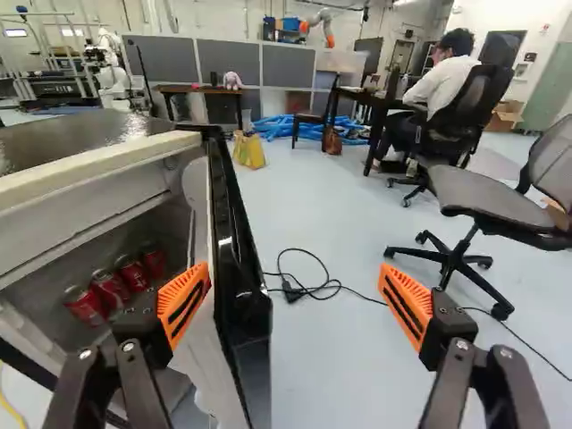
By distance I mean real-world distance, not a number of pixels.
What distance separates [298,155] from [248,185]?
103.3cm

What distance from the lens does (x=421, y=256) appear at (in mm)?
1239

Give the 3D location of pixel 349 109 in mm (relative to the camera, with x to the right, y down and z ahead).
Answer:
(963, -2072, 3798)

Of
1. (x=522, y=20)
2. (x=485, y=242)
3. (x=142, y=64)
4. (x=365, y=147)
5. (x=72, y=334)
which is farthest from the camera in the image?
(x=522, y=20)

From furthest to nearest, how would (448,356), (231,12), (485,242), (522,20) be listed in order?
(231,12)
(522,20)
(485,242)
(448,356)

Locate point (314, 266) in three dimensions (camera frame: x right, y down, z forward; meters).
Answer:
(0.106, 0.249, 1.255)

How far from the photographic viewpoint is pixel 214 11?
205.13 inches

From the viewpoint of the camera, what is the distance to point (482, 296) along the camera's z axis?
1.167m

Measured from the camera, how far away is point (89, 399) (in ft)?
0.288

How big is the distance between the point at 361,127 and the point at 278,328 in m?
3.497

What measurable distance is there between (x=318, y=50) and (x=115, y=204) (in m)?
3.887

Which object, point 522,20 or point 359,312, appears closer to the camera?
point 359,312

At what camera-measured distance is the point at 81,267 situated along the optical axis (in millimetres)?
469

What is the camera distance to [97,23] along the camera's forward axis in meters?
4.125

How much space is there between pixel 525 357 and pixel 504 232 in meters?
0.611

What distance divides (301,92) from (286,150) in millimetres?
1288

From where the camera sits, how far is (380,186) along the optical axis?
2213 mm

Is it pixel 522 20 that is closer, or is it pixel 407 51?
pixel 522 20

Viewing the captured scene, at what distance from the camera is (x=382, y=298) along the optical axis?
1.103m

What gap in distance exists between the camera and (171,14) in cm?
285.6

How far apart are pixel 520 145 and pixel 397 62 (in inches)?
186.62

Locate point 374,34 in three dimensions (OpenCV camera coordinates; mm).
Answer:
(2480, -6098, 6649)

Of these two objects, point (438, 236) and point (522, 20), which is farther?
point (522, 20)
